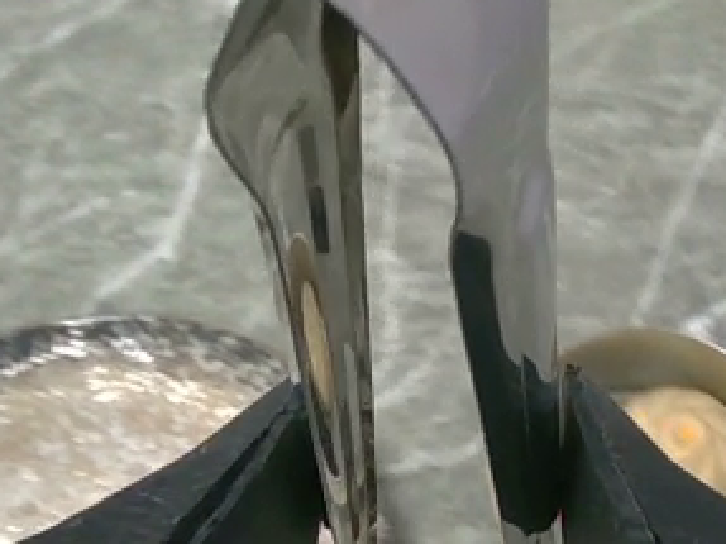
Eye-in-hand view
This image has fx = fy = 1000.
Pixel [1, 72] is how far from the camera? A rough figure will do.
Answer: Close to 0.61 m.
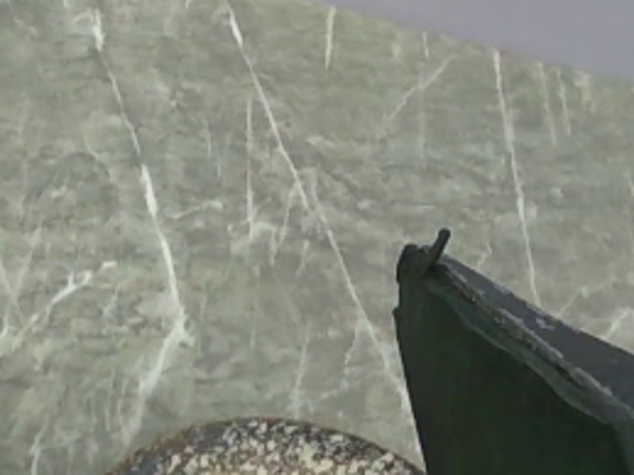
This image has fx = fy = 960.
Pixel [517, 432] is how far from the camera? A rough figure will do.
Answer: Close to 0.10 m.
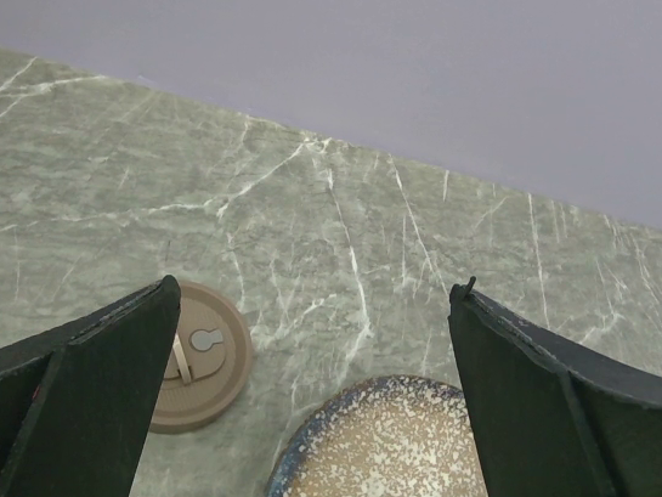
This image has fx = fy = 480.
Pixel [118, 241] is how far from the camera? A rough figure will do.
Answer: Close to 0.41 m.
